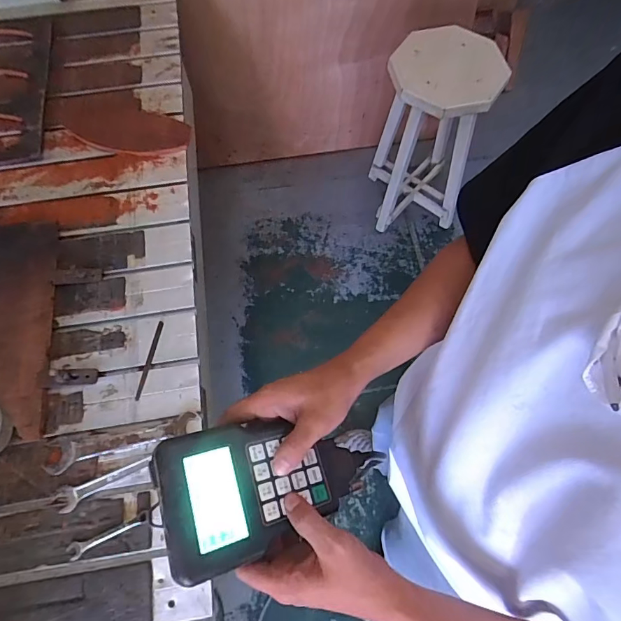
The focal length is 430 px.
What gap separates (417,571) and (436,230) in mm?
1314

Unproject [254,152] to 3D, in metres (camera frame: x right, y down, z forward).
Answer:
(-0.236, -0.662, 1.807)

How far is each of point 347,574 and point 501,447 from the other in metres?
0.154

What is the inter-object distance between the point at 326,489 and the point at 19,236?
827mm

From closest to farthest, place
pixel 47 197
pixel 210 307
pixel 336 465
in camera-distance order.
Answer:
pixel 336 465
pixel 47 197
pixel 210 307

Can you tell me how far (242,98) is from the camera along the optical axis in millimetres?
1615

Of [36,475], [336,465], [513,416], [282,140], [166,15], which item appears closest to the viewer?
[513,416]

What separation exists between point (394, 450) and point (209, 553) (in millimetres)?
267

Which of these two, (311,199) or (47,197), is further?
(311,199)

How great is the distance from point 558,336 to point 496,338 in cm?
5.6

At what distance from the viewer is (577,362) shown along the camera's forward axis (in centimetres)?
25.9

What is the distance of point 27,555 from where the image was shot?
0.666 m

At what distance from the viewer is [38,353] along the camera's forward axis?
2.555 ft

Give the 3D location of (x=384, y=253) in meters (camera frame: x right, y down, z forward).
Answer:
(0.295, -0.225, 1.701)

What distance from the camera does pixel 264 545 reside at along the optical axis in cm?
34.5

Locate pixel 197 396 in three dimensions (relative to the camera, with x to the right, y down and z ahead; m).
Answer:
(-0.201, 0.153, 0.764)

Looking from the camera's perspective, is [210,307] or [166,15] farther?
[210,307]

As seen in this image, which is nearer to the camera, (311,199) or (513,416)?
(513,416)

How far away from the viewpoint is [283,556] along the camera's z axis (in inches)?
14.21

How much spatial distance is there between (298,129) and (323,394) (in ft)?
5.257

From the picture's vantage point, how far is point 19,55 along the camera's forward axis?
1048mm

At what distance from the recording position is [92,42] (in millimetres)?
1096

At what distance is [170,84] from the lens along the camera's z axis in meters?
1.040
